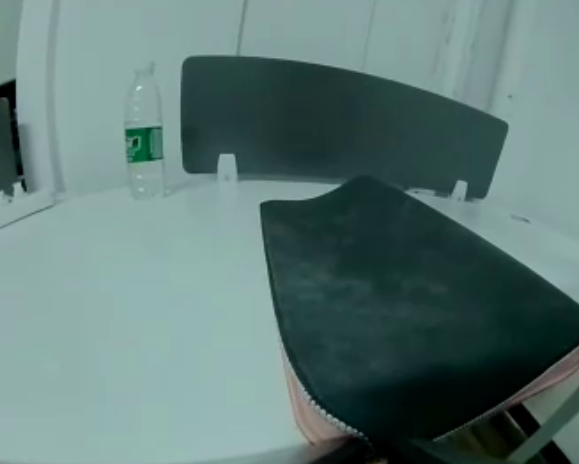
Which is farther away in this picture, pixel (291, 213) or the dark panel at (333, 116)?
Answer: The farther one is the dark panel at (333, 116).
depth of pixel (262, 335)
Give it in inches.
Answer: The camera is 6 in from pixel (262, 335).
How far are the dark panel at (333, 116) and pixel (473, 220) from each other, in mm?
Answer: Straight line: 373 mm.
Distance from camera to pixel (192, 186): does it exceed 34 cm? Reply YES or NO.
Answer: YES
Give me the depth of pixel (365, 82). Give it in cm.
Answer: About 56 cm from the camera.
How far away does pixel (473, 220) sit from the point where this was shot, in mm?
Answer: Maybe 488 mm.
